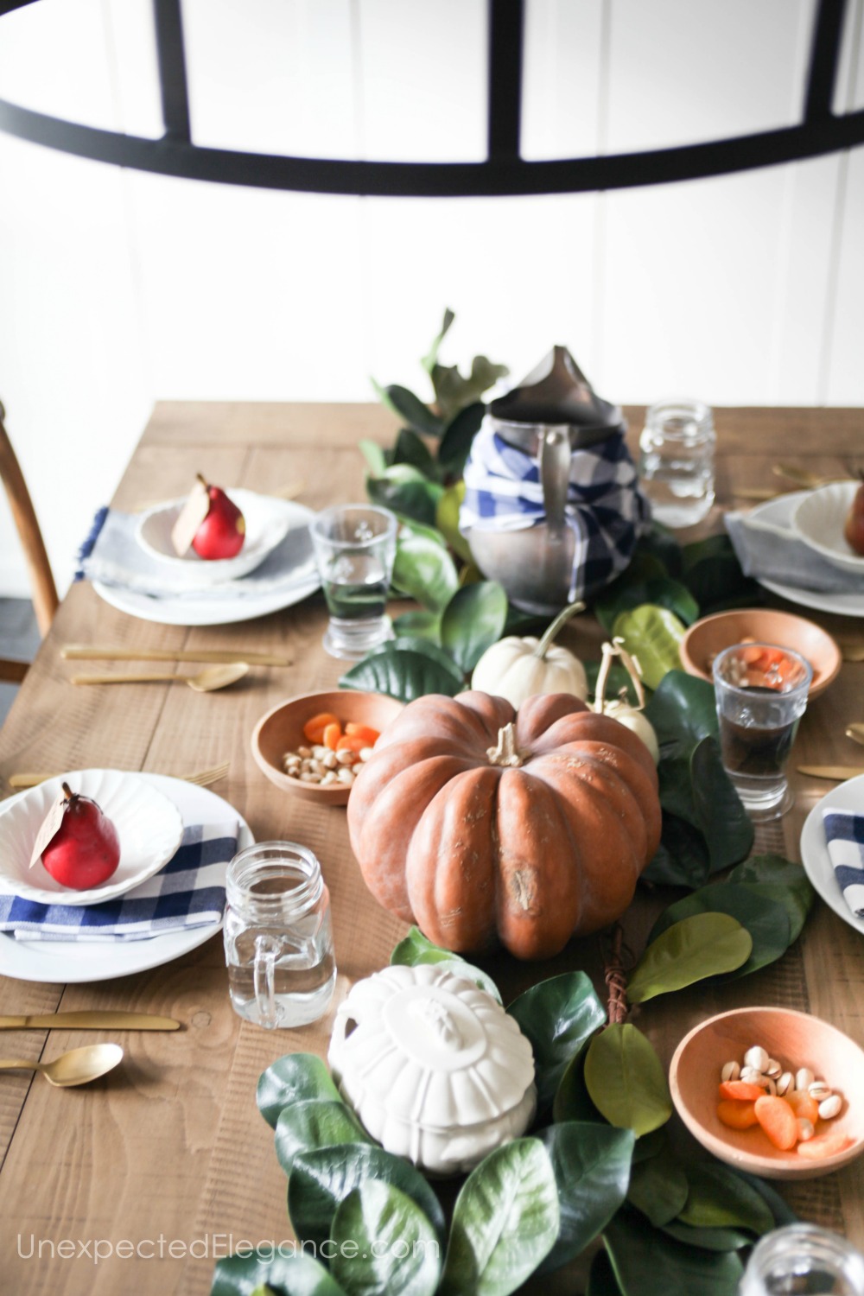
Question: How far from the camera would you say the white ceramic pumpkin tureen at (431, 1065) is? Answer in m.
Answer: 1.36

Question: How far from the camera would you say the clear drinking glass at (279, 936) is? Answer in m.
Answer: 1.53

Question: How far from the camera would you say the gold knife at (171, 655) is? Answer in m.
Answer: 1.96

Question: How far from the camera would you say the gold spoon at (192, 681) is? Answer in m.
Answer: 1.91

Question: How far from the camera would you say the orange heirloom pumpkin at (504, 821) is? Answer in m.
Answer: 1.51

